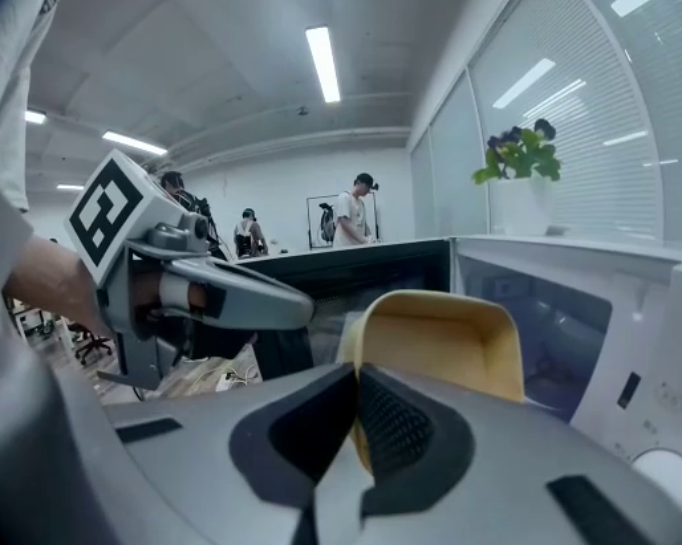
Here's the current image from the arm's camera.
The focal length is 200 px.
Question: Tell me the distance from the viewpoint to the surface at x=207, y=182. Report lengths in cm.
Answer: Approximately 360 cm

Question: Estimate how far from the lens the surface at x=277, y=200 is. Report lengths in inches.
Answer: Approximately 137 in

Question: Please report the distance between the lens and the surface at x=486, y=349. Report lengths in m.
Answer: Approximately 0.15 m

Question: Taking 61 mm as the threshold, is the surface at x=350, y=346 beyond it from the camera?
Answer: Yep

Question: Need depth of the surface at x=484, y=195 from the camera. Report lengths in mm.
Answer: Approximately 1195 mm

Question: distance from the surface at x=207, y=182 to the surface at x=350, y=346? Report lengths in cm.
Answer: Approximately 487 cm

